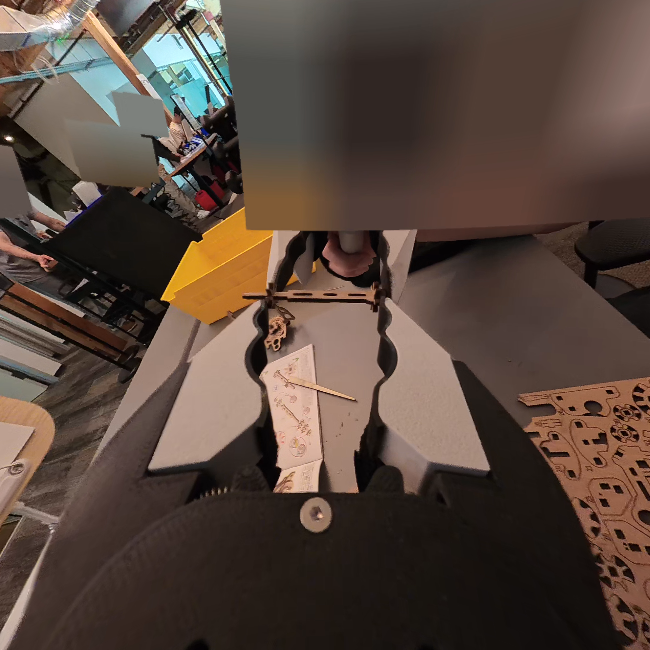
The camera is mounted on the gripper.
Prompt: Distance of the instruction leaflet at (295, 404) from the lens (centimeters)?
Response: 33.4 cm

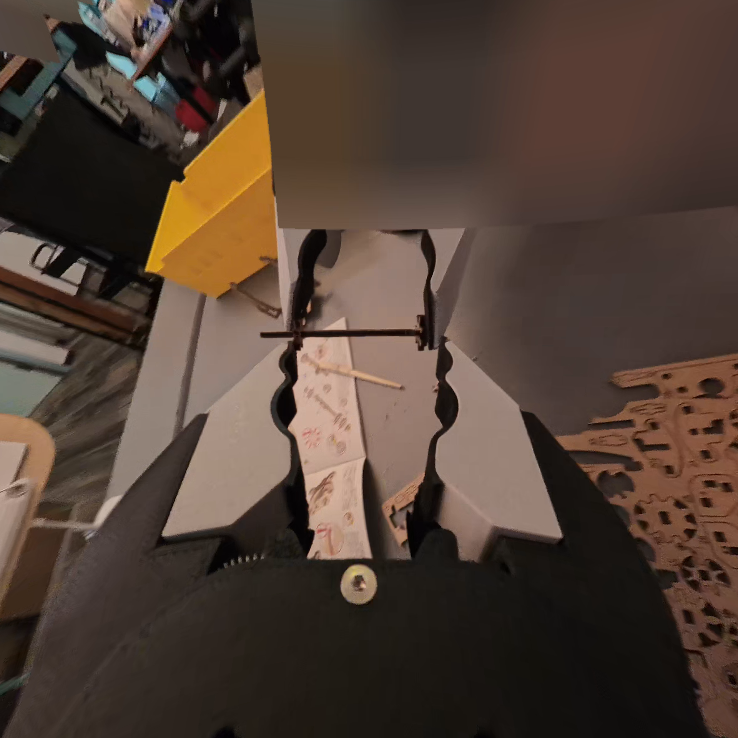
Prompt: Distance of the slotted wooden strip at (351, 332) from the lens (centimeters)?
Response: 14.6 cm

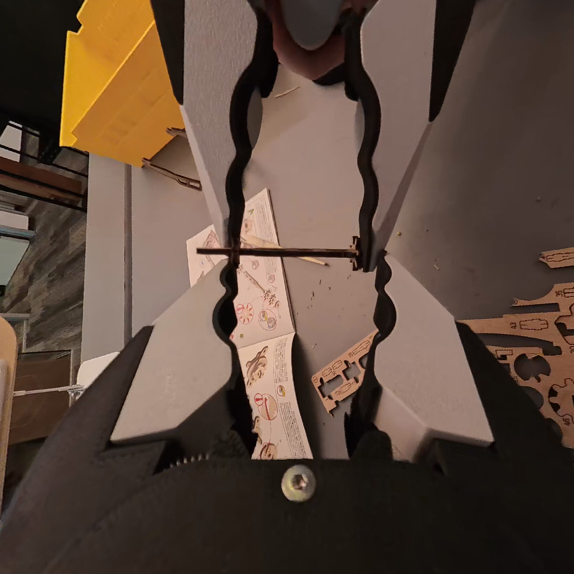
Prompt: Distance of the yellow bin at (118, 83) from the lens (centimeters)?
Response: 33.8 cm

